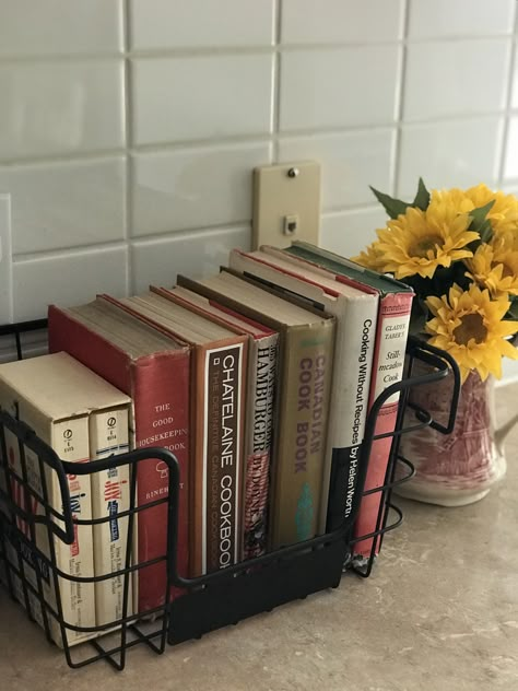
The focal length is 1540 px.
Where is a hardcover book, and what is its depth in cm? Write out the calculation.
Pixel: (381, 373)
Endpoints: (366, 270), (377, 552)
Apparent size = √((377 - 366)² + (552 - 270)²) = 282 px
Physical size ≈ 25.5 cm
Distance = focal length · physical size / apparent size = 1540 · 25.5 / 282 = 139.3 cm
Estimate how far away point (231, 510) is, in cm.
138.0
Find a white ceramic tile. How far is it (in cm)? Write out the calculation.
Pixel: (201, 97)
Endpoints: (133, 104), (271, 90)
Apparent size = √((271 - 133)² + (104 - 90)²) = 139 px
Physical size ≈ 13.6 cm
Distance = focal length · physical size / apparent size = 1540 · 13.6 / 139 = 150.7 cm
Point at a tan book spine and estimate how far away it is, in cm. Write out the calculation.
Pixel: (301, 431)
Endpoints: (292, 542), (312, 326)
Apparent size = √((312 - 292)² + (542 - 326)²) = 217 px
Physical size ≈ 19.3 cm
Distance = focal length · physical size / apparent size = 1540 · 19.3 / 217 = 137.0 cm
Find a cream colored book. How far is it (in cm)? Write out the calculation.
Pixel: (109, 506)
Endpoints: (109, 410), (109, 622)
Apparent size = 622 - 410 = 212 px
Physical size ≈ 18.0 cm
Distance = focal length · physical size / apparent size = 1540 · 18.0 / 212 = 130.8 cm
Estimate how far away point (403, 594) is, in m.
1.446
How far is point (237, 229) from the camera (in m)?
1.591
